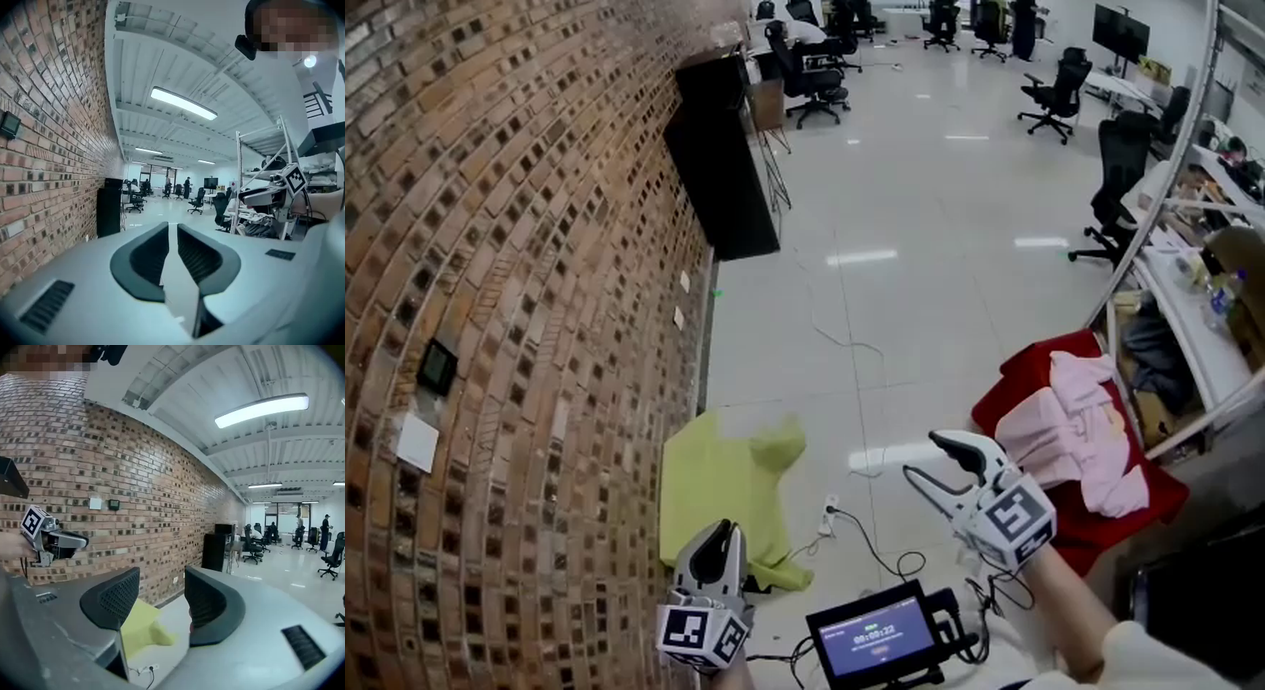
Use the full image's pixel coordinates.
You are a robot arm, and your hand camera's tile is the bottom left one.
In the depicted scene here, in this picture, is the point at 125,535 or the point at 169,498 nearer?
the point at 125,535

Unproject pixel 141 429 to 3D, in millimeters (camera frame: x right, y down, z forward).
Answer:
(-387, -1198, 1074)

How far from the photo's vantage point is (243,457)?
2480 mm

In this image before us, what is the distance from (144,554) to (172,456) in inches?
59.17

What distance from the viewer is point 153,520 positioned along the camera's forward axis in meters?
1.257

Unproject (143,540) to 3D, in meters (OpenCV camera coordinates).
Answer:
(-0.344, 0.269, 1.157)

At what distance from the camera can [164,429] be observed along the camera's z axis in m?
1.349

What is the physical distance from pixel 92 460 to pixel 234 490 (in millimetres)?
5026

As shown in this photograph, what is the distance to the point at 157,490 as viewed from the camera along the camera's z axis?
1301 mm

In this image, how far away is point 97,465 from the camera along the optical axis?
2.550 ft

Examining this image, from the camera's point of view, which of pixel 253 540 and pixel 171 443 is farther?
pixel 253 540

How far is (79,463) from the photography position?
0.646m

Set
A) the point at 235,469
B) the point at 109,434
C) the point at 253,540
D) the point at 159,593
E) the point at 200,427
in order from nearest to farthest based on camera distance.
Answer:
the point at 109,434, the point at 159,593, the point at 200,427, the point at 235,469, the point at 253,540

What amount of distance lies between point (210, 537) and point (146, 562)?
4.797 ft

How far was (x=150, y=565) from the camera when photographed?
123.6 cm

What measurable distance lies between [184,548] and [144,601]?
3.440 feet

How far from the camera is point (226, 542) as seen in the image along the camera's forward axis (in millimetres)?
1969
